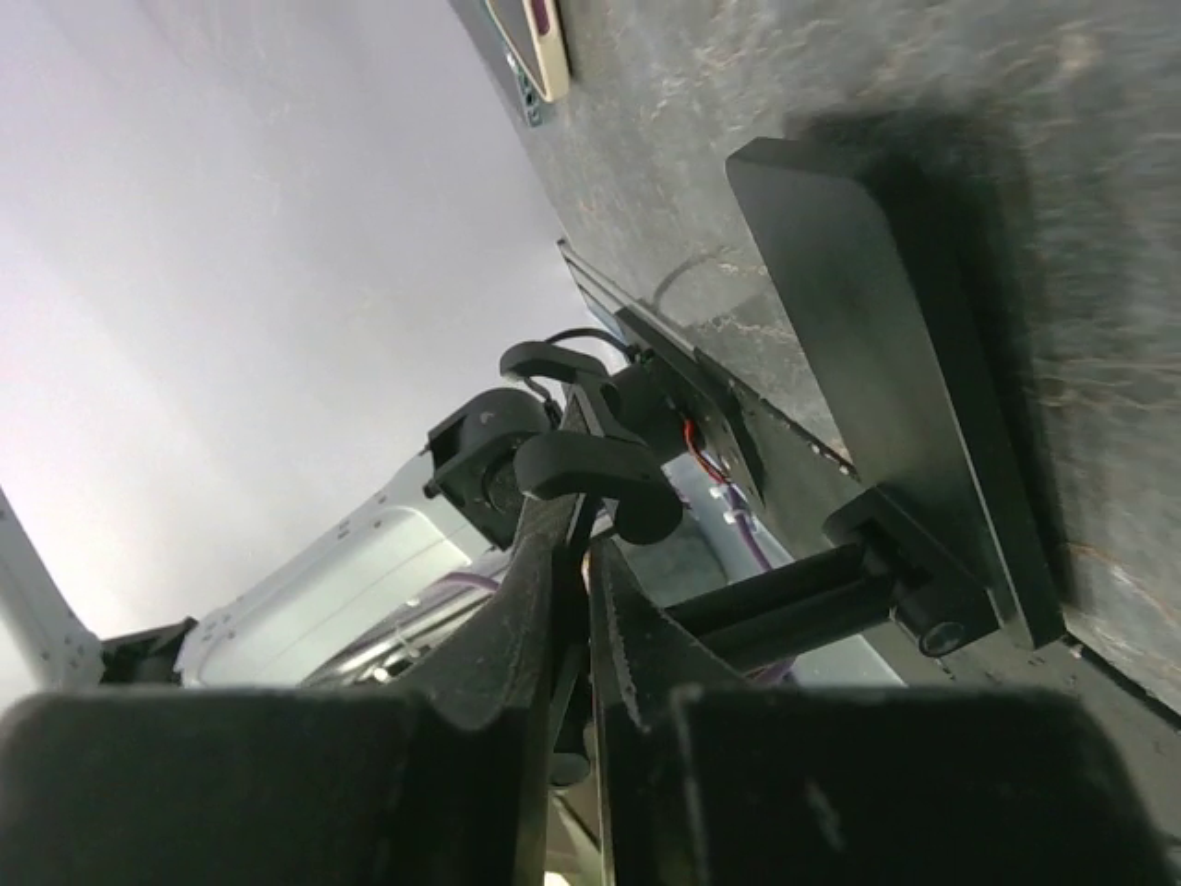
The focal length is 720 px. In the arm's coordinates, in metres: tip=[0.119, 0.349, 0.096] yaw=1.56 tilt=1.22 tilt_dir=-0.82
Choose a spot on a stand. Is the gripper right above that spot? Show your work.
Stand: pixel (766, 613)
Spot straight below the gripper: (666, 500)
Gap right in the picture ~ 0.038 m
Gap up in the picture ~ -0.023 m
Picture right, in the arm's axes = (cos(yaw), sin(yaw)) = (cos(1.56), sin(1.56)) = (0.011, 1.000)
Picture up, in the arm's axes = (-sin(yaw), cos(yaw)) = (-1.000, 0.011)
Move = gap right * picture right + gap up * picture up = 0.038 * (0.011, 1.000) + (-0.023) * (-1.000, 0.011) = (0.023, 0.038) m
New position = tip + move = (0.119, 0.349) + (0.023, 0.038) = (0.142, 0.387) m
Distance to move = sqrt(0.023**2 + 0.038**2) = 0.044 m
Lined up (within 0.02 m)? 0.044 >= 0.02, so no
